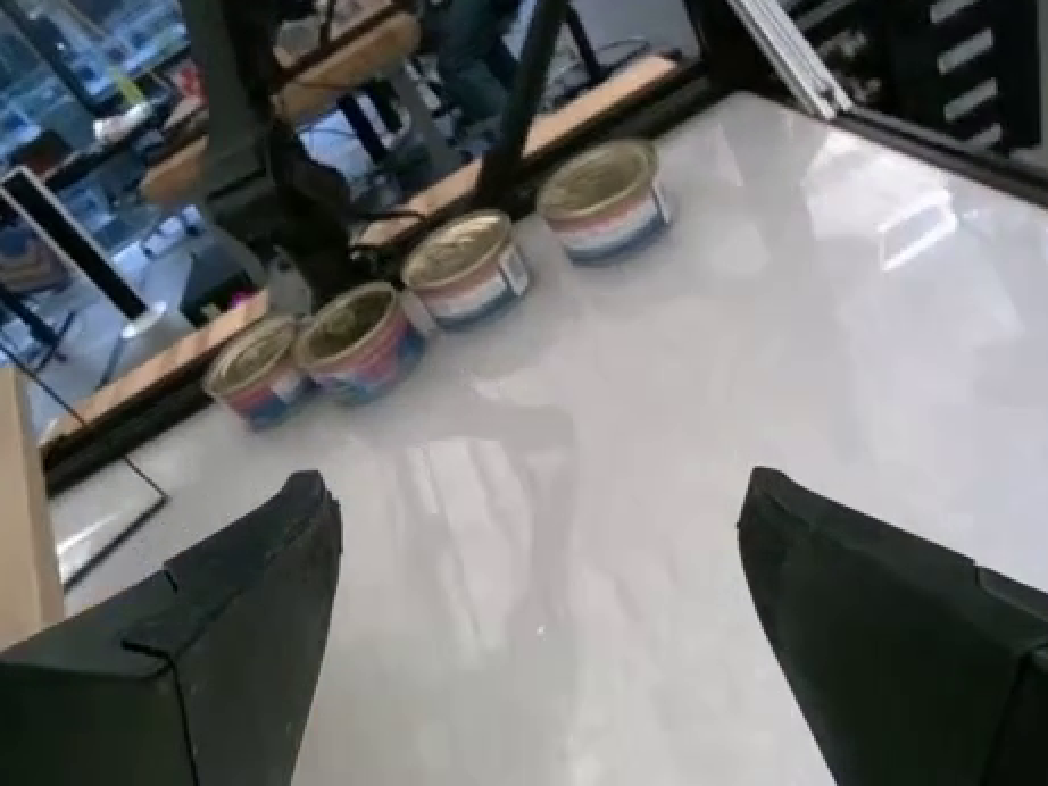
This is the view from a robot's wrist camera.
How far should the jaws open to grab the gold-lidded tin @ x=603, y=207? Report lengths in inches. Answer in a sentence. Width-wise, the gold-lidded tin @ x=603, y=207 comes in at 2.9 in.
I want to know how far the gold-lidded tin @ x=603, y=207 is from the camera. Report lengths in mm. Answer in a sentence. The gold-lidded tin @ x=603, y=207 is at a depth of 463 mm.
